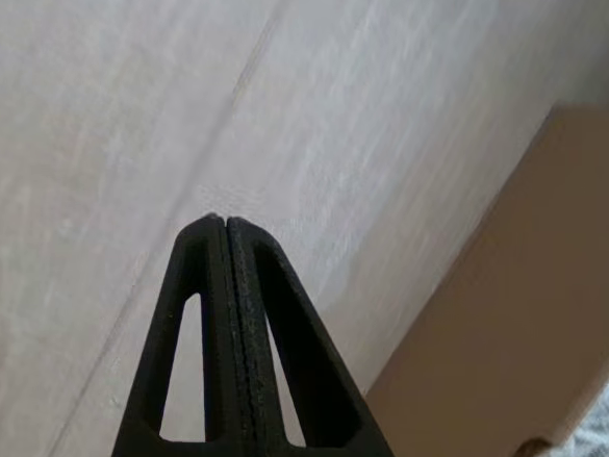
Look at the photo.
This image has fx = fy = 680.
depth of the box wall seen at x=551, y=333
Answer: 0.316 m.
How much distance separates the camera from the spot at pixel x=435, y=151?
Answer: 0.374 m.
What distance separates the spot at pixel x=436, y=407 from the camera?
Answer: 0.350 m.
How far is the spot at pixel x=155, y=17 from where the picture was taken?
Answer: 0.318 m.
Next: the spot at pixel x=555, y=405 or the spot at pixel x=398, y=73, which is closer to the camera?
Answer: The spot at pixel x=555, y=405.
